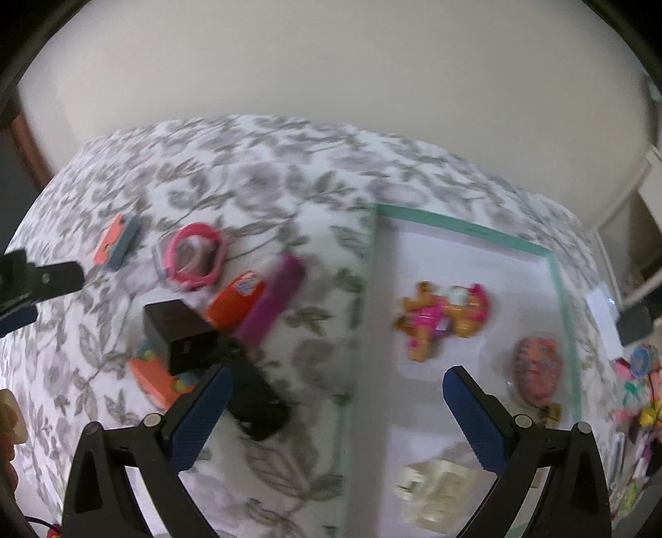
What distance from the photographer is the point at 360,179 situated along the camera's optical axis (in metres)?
0.268

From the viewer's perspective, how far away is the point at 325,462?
148 millimetres

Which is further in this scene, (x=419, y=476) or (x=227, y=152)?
(x=227, y=152)

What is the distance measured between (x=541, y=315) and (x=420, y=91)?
1.134ft

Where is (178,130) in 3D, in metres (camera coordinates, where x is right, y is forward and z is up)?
(-0.289, 0.333, 0.298)

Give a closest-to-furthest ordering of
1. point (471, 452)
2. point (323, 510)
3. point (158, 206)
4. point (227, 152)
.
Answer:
point (323, 510), point (471, 452), point (158, 206), point (227, 152)

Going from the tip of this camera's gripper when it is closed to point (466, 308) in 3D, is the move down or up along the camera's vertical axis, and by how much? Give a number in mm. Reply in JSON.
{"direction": "up", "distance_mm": 24}

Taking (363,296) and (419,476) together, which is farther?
(363,296)

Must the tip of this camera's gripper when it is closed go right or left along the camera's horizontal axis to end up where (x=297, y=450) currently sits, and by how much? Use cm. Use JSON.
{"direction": "left", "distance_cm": 2.7}

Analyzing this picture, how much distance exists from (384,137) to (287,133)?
144mm

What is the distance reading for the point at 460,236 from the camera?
0.767 ft

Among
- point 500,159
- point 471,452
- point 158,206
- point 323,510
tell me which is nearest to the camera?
point 323,510

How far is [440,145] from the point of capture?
1.117 feet

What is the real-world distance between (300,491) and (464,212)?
1.054ft

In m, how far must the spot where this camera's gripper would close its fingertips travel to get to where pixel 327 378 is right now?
0.054

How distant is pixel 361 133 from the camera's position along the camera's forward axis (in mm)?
328

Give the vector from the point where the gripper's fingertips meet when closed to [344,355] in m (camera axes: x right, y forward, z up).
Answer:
(0.006, 0.056, -0.010)

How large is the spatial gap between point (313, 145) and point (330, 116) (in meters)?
0.097

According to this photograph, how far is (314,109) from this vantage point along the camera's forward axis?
13.36 inches

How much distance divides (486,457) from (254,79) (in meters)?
0.513

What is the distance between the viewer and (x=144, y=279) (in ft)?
0.649

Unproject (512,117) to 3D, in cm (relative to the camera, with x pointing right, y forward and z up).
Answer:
(27.8, 25.7, 27.4)

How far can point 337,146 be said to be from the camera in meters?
0.305

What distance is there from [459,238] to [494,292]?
66mm

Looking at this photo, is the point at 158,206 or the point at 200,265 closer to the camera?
the point at 200,265

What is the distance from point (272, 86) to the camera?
31.2cm

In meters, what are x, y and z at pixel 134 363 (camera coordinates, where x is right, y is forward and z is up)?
(-0.152, 0.143, -0.054)
